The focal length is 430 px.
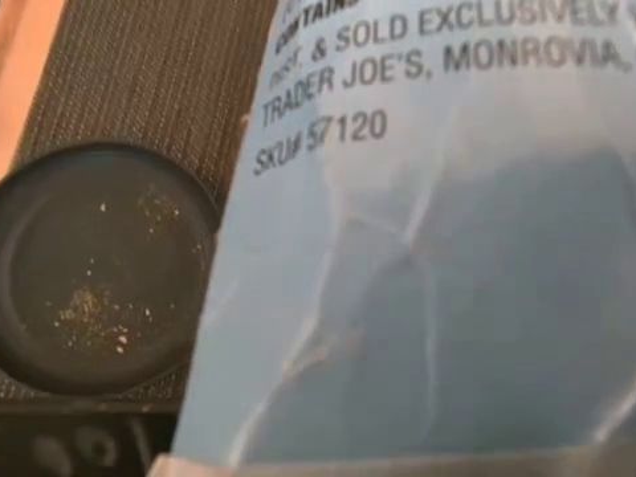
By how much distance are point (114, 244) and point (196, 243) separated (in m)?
0.064

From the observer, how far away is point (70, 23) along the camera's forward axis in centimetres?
39.8

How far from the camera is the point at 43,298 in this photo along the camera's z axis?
340mm

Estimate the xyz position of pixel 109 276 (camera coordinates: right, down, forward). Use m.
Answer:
(-0.163, 0.030, 0.349)

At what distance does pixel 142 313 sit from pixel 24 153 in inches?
6.67

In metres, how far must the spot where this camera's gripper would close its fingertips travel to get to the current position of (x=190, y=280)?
0.270

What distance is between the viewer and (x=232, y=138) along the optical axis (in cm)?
38.1

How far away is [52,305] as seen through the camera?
34.1 centimetres

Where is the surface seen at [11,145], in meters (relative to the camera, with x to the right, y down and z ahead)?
(-0.252, -0.077, 0.374)

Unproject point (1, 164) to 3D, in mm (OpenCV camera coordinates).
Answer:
(-257, -60, 371)

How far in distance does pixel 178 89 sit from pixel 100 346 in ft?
0.731

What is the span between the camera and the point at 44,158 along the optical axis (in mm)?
348

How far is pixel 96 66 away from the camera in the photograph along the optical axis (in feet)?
1.281

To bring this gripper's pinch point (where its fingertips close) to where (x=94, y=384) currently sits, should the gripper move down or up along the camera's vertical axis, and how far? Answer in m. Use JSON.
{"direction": "down", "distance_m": 0.085}

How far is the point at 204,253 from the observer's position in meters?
0.355

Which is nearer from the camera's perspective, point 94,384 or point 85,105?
point 94,384

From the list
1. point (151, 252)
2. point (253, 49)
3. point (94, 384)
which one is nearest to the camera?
point (94, 384)

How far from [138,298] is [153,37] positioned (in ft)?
0.764

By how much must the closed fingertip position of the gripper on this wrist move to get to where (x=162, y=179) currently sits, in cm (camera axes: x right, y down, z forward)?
(-14.6, -6.8, 25.5)

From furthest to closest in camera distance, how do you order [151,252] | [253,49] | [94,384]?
[253,49]
[151,252]
[94,384]

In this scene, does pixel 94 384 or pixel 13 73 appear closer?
pixel 94 384

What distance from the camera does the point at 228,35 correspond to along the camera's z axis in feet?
1.314

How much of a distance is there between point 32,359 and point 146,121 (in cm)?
20.5

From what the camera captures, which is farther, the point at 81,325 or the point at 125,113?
the point at 125,113

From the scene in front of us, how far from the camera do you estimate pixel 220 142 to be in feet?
1.247

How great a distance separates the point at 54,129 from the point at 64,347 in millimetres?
182
